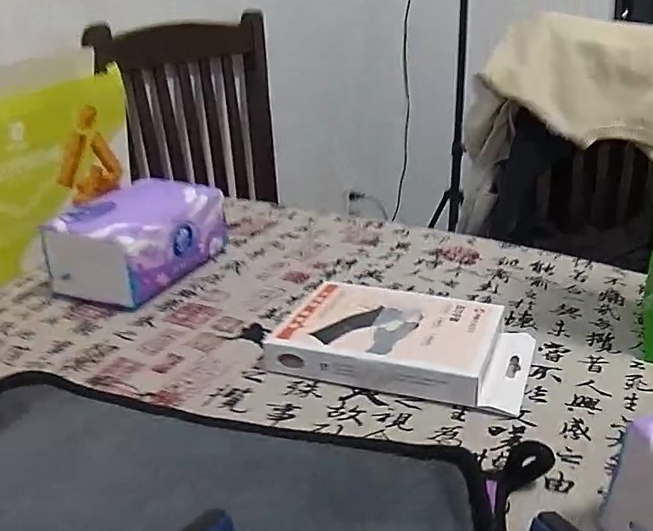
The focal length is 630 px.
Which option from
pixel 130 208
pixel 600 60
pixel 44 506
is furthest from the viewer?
pixel 600 60

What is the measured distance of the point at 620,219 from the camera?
3.938 feet

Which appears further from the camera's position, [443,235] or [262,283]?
[443,235]

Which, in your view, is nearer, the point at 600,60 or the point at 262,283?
the point at 262,283

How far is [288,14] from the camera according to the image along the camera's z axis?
1320 mm

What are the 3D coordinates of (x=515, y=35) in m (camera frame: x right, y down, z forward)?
(0.369, -0.481, 1.188)

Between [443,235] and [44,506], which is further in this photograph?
[443,235]

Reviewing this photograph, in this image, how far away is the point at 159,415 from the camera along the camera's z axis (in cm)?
33.3

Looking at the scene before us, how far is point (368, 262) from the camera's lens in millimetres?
555

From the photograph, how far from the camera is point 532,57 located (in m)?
1.158

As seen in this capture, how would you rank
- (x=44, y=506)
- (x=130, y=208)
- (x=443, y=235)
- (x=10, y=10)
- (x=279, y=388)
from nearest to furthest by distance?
(x=44, y=506)
(x=279, y=388)
(x=130, y=208)
(x=443, y=235)
(x=10, y=10)

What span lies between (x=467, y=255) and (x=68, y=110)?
416 mm

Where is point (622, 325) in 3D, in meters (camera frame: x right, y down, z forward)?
(0.223, 0.040, 0.437)

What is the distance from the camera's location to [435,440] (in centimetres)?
32.1

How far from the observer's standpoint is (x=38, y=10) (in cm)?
82.3

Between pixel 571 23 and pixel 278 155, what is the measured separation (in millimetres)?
683

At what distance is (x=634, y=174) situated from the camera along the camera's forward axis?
1.152m

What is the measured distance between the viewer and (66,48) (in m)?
0.885

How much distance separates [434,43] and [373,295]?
1385mm

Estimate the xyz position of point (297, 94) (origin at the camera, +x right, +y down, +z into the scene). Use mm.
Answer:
(-70, -392, 1402)

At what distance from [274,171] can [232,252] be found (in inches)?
29.17

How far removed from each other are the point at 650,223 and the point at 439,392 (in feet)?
3.312

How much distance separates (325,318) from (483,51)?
1.451 metres
